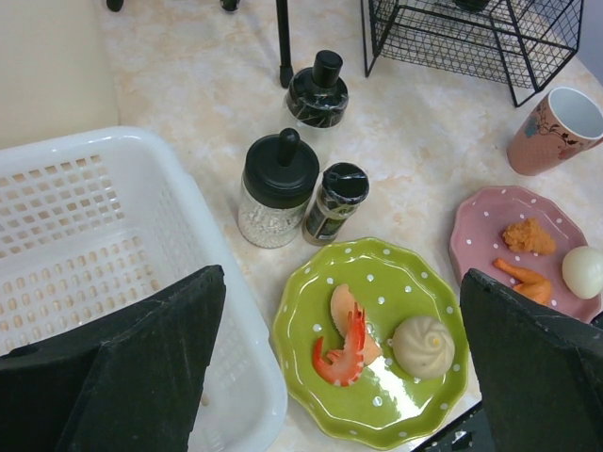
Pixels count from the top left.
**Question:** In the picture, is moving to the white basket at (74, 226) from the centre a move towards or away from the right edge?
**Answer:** Away from

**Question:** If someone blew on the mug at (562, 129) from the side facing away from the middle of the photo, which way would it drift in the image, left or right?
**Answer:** Left

